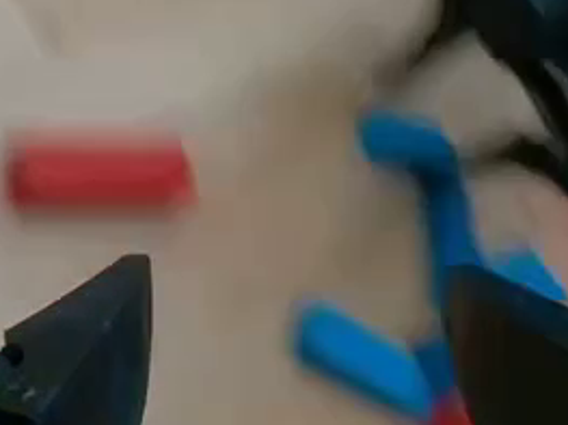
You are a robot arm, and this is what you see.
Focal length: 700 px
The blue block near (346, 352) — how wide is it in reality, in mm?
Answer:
30 millimeters
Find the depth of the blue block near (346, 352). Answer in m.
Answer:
0.325 meters
